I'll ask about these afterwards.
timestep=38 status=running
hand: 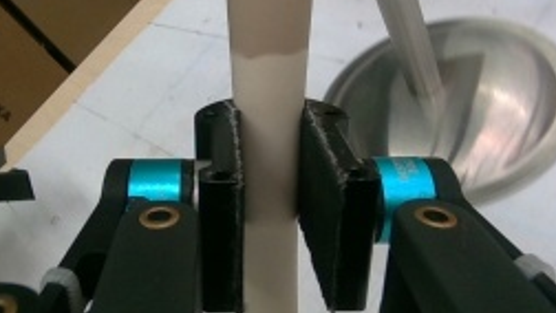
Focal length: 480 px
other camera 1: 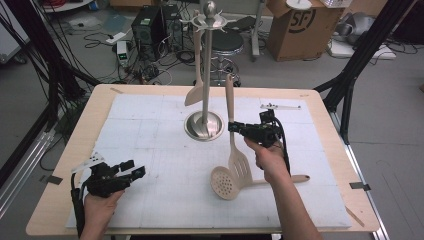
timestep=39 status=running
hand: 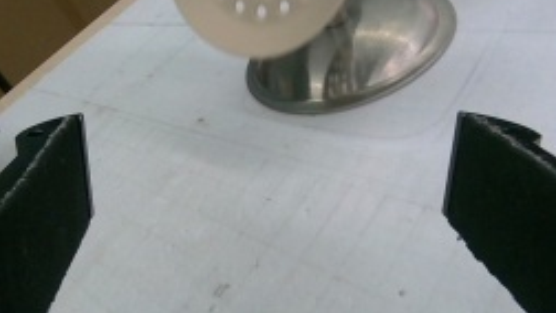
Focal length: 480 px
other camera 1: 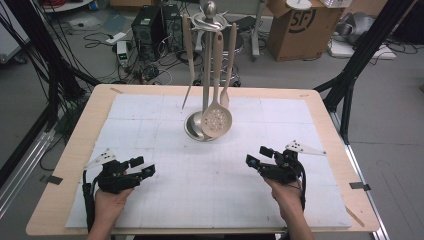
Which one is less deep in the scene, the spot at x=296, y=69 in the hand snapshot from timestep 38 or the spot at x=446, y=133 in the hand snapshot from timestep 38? The spot at x=296, y=69 in the hand snapshot from timestep 38
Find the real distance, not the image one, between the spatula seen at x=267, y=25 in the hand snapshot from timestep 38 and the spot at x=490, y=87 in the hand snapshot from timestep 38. 0.230 metres
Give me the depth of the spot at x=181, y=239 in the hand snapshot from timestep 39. 0.267 metres
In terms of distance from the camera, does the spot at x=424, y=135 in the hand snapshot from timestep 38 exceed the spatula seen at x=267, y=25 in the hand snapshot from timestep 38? Yes
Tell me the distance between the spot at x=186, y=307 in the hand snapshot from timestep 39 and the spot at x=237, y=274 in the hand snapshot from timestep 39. 0.029 metres
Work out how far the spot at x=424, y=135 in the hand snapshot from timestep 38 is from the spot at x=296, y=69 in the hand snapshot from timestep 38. 0.209 metres
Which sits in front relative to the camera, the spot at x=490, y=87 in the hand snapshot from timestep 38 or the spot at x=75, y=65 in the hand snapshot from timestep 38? The spot at x=490, y=87 in the hand snapshot from timestep 38
